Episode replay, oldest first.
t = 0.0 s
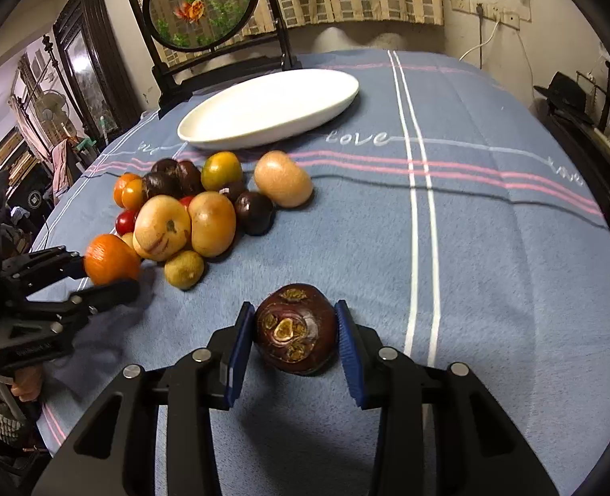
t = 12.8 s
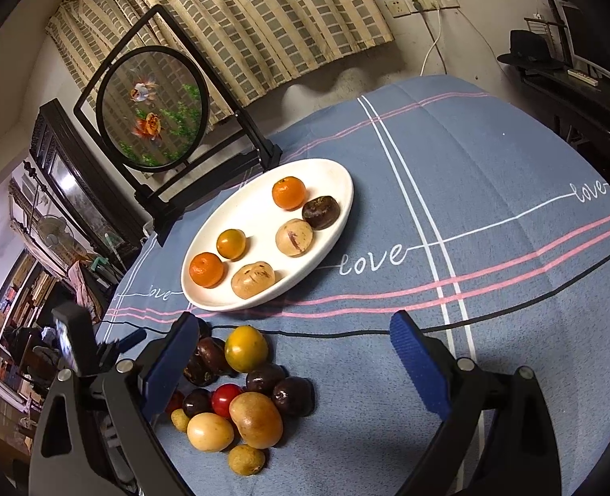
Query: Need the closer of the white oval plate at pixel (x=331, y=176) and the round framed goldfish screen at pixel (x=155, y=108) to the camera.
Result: The white oval plate
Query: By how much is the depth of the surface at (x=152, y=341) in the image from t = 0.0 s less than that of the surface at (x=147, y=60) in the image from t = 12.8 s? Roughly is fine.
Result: 168 mm
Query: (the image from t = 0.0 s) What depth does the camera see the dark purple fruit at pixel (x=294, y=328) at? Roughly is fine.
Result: Approximately 102 mm
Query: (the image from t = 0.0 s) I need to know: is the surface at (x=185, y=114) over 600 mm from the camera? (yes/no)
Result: No
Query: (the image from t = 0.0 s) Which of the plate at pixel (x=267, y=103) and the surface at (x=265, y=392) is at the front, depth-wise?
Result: The surface at (x=265, y=392)
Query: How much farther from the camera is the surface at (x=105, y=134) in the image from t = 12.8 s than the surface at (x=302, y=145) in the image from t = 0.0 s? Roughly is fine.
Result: 161 mm
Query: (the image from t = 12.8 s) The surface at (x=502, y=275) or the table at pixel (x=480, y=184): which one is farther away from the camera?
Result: The table at pixel (x=480, y=184)
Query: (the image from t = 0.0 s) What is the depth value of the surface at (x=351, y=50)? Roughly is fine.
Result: Approximately 480 mm
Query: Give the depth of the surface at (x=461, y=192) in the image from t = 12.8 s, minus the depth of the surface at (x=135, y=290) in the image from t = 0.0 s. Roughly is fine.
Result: 59 mm
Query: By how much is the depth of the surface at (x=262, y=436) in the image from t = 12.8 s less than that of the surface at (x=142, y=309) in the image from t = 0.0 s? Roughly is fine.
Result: 26 mm
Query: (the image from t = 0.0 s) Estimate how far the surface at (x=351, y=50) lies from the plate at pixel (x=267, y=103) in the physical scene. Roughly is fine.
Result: Approximately 374 mm
